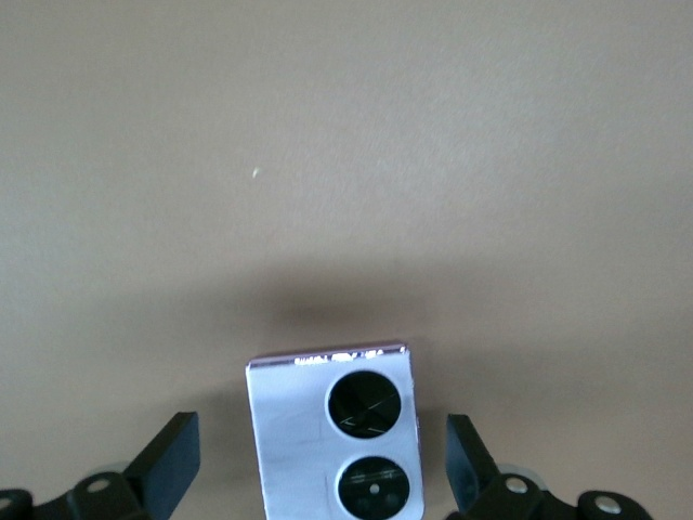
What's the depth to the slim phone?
186 millimetres
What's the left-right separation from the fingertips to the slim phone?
4 millimetres to the right
